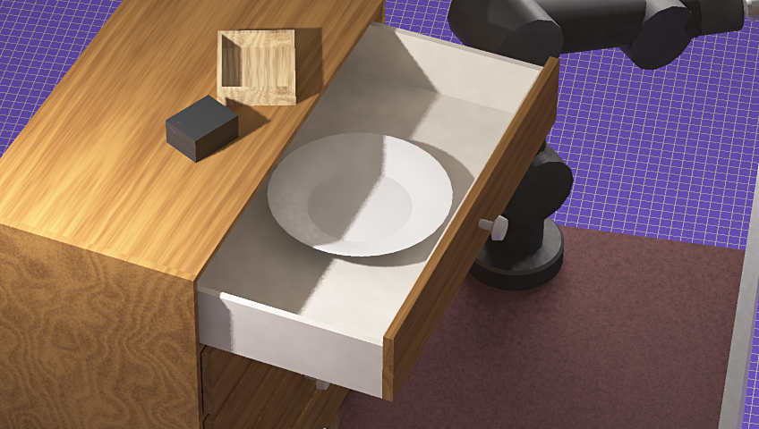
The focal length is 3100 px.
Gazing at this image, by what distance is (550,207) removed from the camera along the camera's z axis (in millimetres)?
3878

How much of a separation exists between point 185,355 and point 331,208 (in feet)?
0.864

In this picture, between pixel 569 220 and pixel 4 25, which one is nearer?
pixel 569 220

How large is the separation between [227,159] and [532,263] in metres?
0.712

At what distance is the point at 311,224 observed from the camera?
339.1 centimetres

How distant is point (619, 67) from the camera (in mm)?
5556

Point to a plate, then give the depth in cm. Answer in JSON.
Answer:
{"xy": [360, 194], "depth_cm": 343.1}

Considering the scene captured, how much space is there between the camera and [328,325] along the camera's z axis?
10.426 feet

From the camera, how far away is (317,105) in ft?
11.646

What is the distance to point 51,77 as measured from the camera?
5.519m

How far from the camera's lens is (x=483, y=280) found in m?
3.943

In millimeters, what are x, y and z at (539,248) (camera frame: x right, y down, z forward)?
(203, 43, 3949)

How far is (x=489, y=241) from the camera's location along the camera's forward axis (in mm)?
3941

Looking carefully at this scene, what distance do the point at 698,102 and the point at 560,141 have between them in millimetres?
272

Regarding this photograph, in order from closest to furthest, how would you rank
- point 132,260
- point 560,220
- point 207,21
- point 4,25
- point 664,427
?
point 132,260 → point 207,21 → point 664,427 → point 560,220 → point 4,25

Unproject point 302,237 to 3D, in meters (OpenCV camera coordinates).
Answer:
(-0.084, 0.025, 3.354)

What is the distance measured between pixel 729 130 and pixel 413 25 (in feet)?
2.032

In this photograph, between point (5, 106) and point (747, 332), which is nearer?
point (747, 332)
